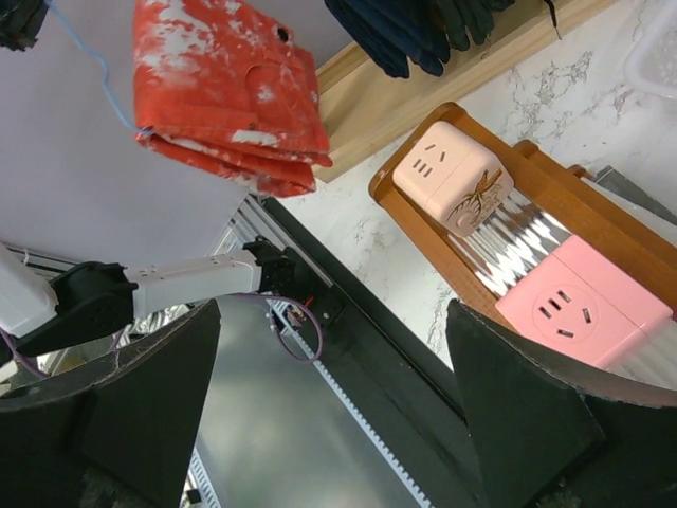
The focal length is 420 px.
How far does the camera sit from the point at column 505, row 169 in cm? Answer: 28.2
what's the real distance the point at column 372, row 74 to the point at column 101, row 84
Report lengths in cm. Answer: 49.9
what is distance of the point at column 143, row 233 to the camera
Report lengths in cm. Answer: 89.0
